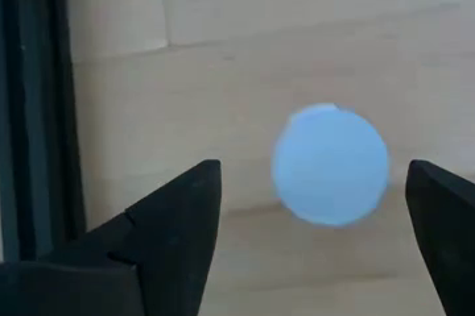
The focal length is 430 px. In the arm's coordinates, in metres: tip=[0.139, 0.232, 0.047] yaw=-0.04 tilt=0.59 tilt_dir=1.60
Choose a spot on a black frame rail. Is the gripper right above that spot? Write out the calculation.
Black frame rail: pixel (27, 69)
Where the gripper would land: (313, 186)
Offset right in the picture: about -0.110 m
Offset up in the picture: about 0.050 m
Picture right, in the arm's axes = (cos(yaw), sin(yaw)) = (cos(-0.04), sin(-0.04)) = (0.999, -0.040)
Picture up, in the arm's axes = (-sin(yaw), cos(yaw)) = (0.040, 0.999)
Move = offset right * picture right + offset up * picture up = -0.110 * (0.999, -0.040) + 0.050 * (0.040, 0.999) = (-0.108, 0.054) m
Target = tip + move = (0.139, 0.232) + (-0.108, 0.054) = (0.031, 0.286) m
Distance to move = sqrt((-0.108)^2 + 0.054^2) = 0.121 m
Lined up (within 0.02 m)? 0.121 >= 0.02, so no
